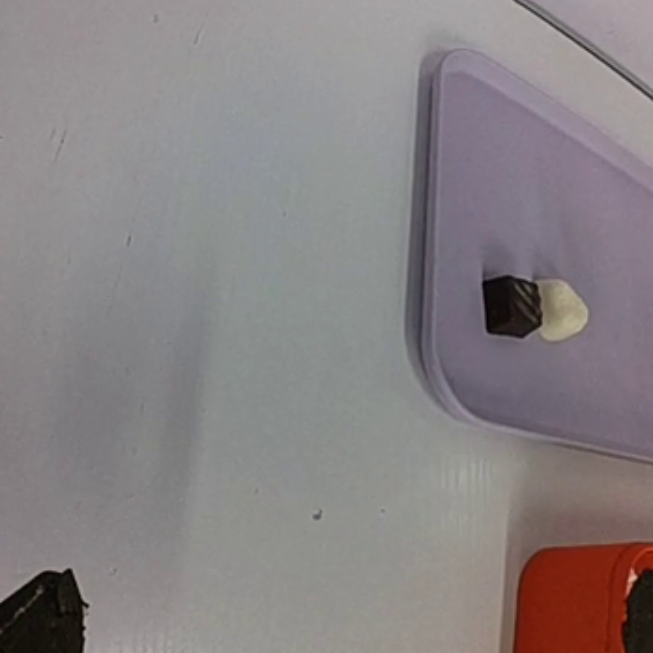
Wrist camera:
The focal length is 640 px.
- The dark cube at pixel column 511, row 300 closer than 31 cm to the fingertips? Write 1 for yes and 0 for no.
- 1
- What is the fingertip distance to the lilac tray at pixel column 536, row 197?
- Approx. 0.31 m
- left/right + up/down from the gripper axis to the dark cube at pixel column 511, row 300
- Right 0.08 m, then down 0.04 m
